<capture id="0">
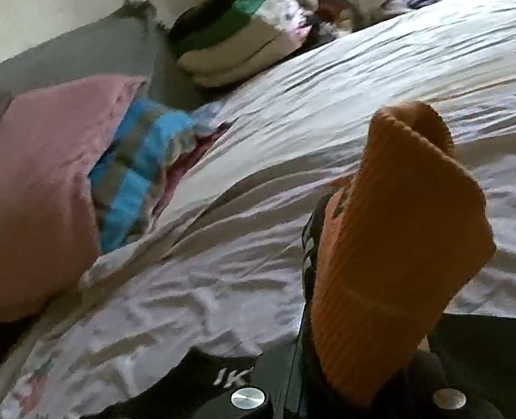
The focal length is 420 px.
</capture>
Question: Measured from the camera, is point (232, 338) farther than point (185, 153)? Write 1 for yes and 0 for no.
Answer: 0

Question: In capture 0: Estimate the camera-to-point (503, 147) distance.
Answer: It's 0.410 m away.

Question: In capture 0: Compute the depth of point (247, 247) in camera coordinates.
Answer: That's 0.552 m.

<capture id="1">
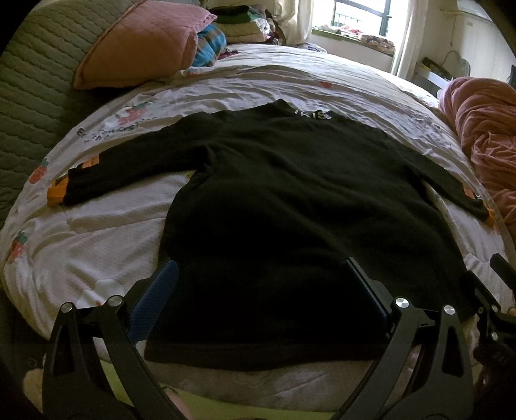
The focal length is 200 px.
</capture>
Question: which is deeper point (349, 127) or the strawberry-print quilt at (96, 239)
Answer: That's point (349, 127).

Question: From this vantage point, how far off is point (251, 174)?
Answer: Close to 0.260 m.

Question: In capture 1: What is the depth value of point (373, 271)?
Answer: I'd estimate 0.179 m.

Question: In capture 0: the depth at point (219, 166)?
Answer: The camera is 0.956 m from point (219, 166).

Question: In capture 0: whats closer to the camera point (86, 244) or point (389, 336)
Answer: point (389, 336)

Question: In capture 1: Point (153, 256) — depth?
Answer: The depth is 0.186 m.

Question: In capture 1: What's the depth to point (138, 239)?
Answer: Point (138, 239) sits about 0.197 m away.

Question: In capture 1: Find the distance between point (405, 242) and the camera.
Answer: Its depth is about 0.199 m.

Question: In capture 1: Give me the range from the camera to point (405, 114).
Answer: It's roughly 0.510 m from the lens.

